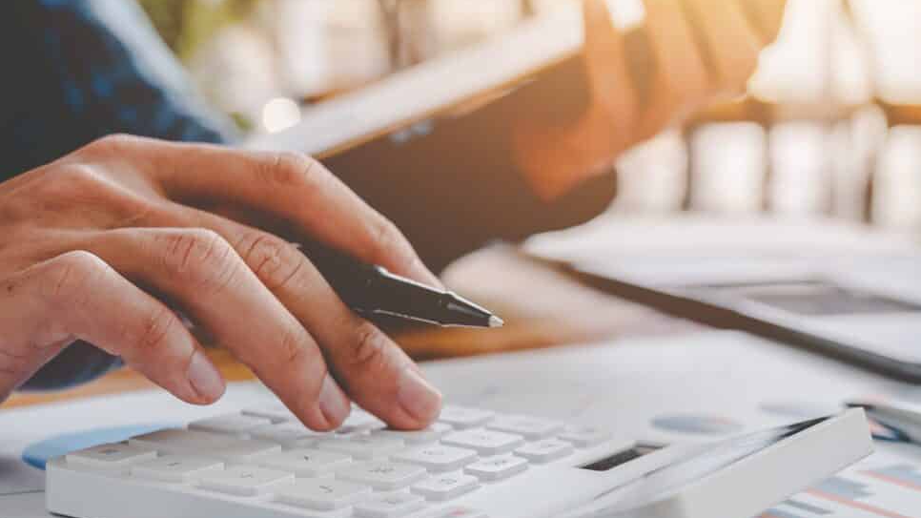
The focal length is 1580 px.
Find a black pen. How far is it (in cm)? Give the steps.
Pixel: (394, 292)
Edge pixels: (300, 251), (499, 326)
Size in the image = sqrt((499 - 300)^2 + (326 - 251)^2) = 213 px
Physical size: about 5.5 cm
Distance = focal length * physical size / size in the image = 1580 * 5.5 / 213 = 40.8 cm
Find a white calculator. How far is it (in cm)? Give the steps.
Pixel: (442, 494)
Edge pixels: (47, 494), (867, 450)
Size in the image = sqrt((867 - 47)^2 + (494 - 450)^2) = 821 px
Physical size: about 17.8 cm
Distance = focal length * physical size / size in the image = 1580 * 17.8 / 821 = 34.3 cm
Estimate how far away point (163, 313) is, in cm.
39.6
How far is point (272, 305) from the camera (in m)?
0.401
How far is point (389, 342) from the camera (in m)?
0.410
